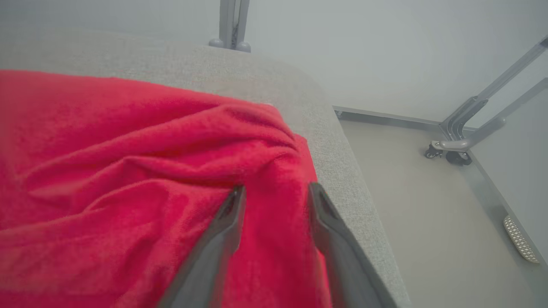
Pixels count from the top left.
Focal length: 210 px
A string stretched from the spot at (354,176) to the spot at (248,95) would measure 16 cm.
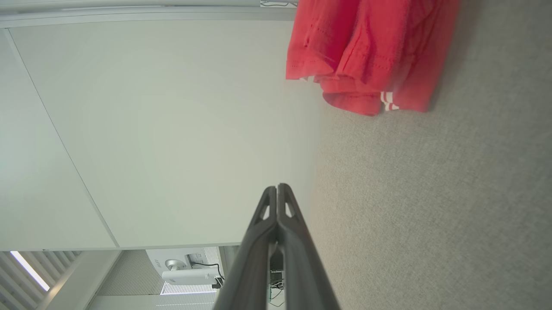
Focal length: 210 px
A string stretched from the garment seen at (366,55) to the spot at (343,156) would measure 17 cm.
